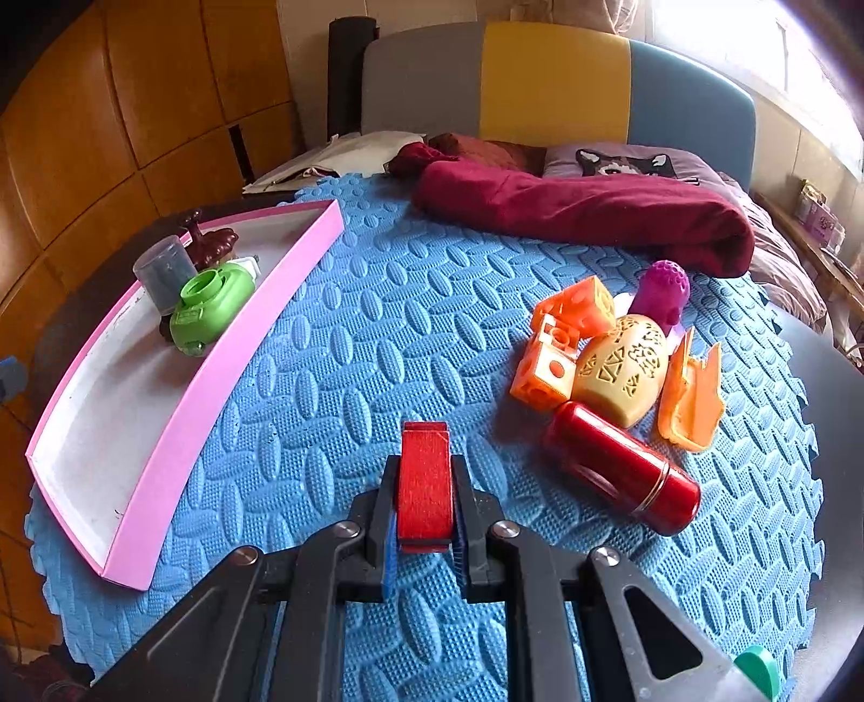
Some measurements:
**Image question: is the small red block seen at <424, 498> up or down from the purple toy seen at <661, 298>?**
Down.

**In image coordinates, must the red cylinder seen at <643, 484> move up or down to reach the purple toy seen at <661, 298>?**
Up.

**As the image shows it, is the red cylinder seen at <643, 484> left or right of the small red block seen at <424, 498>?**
Right.

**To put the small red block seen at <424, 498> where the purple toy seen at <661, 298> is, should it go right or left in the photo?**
Right.

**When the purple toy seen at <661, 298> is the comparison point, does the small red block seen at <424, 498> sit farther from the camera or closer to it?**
Closer.

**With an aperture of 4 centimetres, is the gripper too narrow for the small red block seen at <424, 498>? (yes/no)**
No.

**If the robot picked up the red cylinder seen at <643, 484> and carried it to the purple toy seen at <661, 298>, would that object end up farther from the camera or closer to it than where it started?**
Farther.

